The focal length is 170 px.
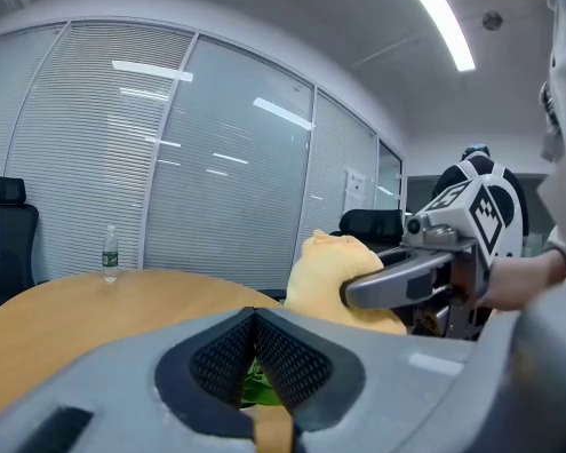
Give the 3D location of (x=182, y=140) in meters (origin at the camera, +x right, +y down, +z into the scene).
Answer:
(-0.604, -0.539, 0.880)

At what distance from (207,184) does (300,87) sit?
4.142ft

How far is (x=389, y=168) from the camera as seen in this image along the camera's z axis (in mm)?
2451

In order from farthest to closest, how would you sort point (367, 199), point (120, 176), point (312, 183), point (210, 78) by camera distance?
point (367, 199)
point (312, 183)
point (210, 78)
point (120, 176)

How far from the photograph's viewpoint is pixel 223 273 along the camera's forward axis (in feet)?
3.65

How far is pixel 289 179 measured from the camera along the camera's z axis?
4.432ft

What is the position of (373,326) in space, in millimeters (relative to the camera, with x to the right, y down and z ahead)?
(77, 83, 129)

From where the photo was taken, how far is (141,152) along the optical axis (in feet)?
2.47

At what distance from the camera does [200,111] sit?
91.8 centimetres

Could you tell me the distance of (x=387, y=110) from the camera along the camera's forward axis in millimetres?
2316

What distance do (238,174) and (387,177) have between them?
7.542ft

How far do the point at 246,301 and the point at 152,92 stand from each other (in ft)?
4.38

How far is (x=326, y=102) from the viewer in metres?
1.55

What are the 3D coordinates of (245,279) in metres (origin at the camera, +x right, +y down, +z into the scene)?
(-0.269, 0.392, 1.210)

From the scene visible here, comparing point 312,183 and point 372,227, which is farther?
point 312,183

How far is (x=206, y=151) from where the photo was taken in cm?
97.4

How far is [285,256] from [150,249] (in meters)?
0.98

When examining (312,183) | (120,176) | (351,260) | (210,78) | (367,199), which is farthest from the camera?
(367,199)

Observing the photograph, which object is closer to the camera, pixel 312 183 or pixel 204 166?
pixel 204 166

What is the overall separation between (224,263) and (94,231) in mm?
846

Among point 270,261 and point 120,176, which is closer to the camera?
point 120,176

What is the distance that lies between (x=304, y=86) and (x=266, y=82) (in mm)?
431

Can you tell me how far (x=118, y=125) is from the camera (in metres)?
0.65
